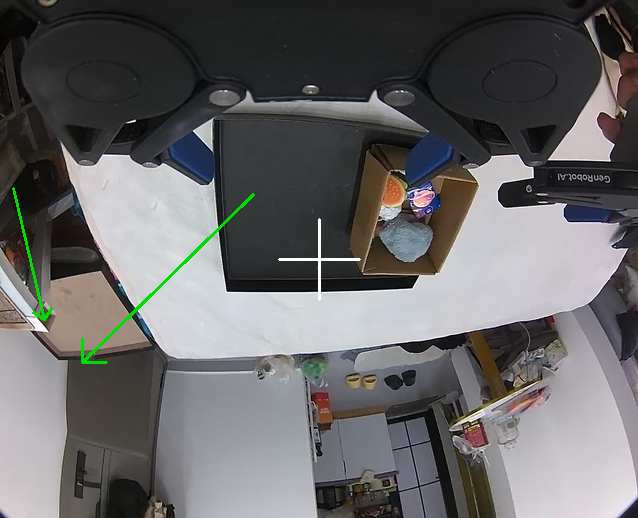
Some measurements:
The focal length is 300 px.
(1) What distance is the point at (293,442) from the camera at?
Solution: ~1.40 m.
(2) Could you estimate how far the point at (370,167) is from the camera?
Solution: ~0.41 m.
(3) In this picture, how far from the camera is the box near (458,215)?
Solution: ~0.43 m.
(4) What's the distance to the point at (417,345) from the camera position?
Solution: ~1.38 m.
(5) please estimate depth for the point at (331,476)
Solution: ~2.10 m.
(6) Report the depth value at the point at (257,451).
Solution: ~1.35 m.
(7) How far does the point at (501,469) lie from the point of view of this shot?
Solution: ~1.15 m.
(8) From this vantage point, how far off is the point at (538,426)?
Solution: ~1.22 m.
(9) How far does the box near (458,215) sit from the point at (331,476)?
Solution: ~2.63 m.
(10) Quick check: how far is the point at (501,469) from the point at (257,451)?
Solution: ~1.46 m.
